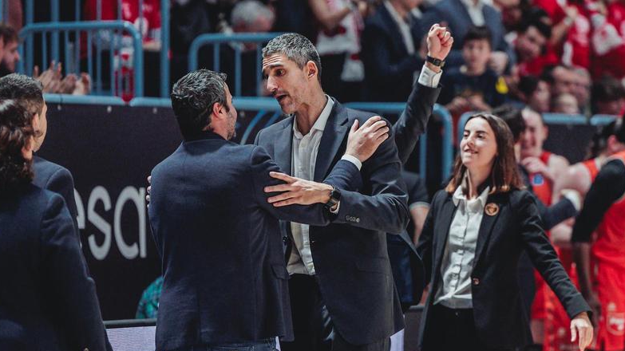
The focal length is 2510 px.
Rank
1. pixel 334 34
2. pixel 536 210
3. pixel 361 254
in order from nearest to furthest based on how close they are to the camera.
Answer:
1. pixel 361 254
2. pixel 536 210
3. pixel 334 34

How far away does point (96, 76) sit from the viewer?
19123 mm

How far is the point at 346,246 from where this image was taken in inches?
386

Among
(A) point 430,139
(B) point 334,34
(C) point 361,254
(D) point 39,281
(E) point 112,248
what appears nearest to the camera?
(D) point 39,281

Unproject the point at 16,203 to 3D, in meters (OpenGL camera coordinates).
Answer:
(-0.98, -0.09, -8.30)

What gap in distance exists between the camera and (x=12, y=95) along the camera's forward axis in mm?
9423

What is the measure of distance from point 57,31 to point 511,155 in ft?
17.3

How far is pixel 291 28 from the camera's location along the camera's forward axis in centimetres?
2124

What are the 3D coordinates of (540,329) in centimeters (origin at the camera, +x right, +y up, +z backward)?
(146, -99, -1601)

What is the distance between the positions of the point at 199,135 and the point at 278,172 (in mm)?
342

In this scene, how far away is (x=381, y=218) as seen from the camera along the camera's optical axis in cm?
950

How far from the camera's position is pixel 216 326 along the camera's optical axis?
8905 millimetres

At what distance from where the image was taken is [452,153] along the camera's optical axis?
16275 mm

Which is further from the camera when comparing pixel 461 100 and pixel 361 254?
pixel 461 100

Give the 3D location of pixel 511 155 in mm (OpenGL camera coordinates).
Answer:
(978, 100, -12344)

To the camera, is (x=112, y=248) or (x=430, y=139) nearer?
(x=112, y=248)

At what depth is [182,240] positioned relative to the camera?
9.01m

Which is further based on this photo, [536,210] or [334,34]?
[334,34]

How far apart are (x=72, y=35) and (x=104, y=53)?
45 centimetres

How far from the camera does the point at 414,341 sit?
1369cm

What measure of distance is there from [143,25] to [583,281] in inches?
198

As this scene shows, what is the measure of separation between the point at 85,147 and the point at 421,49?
21.1 ft

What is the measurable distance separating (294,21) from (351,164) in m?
11.8
